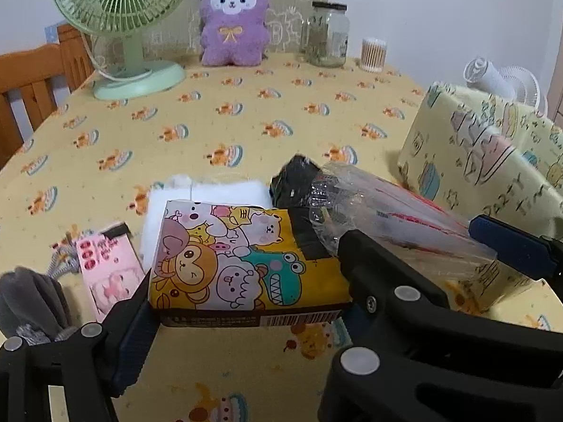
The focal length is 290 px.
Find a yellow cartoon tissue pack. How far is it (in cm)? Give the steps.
Pixel: (225, 266)
Endpoints: (153, 262), (339, 267)
Apparent span = √((339 - 153)² + (267 - 262)²) = 186 px
Real span ≈ 7.0 cm
Distance = focal length · real span / apparent span = 290 · 7.0 / 186 = 10.9 cm
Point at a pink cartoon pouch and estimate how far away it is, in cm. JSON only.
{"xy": [110, 266], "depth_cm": 17.1}
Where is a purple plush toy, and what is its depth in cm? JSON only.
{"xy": [233, 7], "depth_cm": 48.0}
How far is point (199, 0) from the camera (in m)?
0.54
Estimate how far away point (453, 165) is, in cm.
17.3
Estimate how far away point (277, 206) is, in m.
0.20
